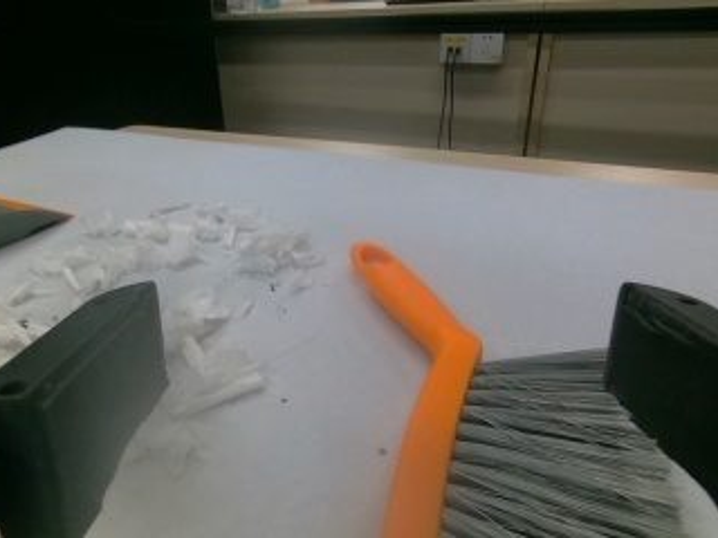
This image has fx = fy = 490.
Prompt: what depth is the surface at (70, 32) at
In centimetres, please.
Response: 87.6 cm

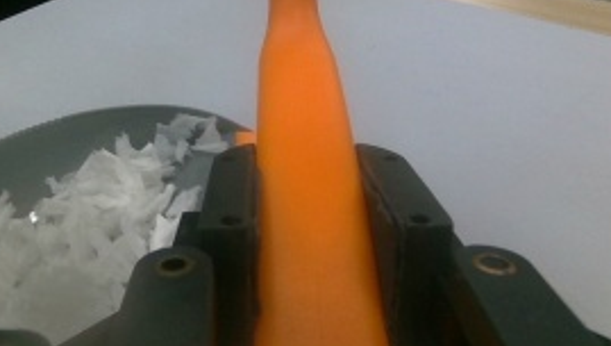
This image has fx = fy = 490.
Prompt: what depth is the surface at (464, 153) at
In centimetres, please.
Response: 25.1 cm

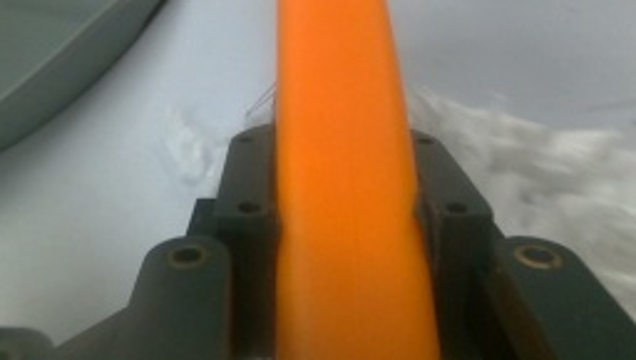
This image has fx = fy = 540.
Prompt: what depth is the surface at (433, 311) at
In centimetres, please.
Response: 7.9 cm

